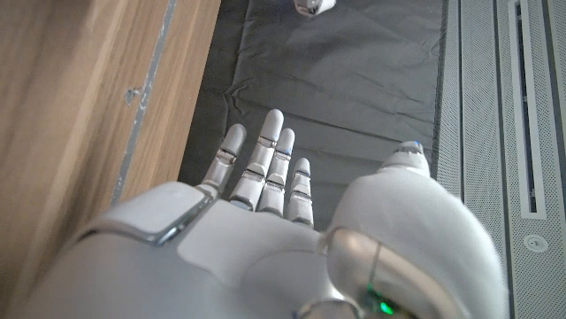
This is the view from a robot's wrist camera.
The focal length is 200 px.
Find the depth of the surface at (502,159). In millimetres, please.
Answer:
Its depth is about 1142mm.
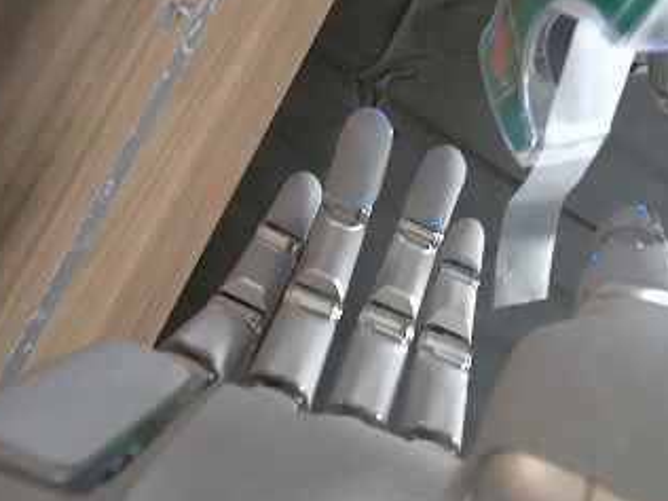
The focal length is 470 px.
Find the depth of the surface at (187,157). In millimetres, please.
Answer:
Its depth is about 341mm.
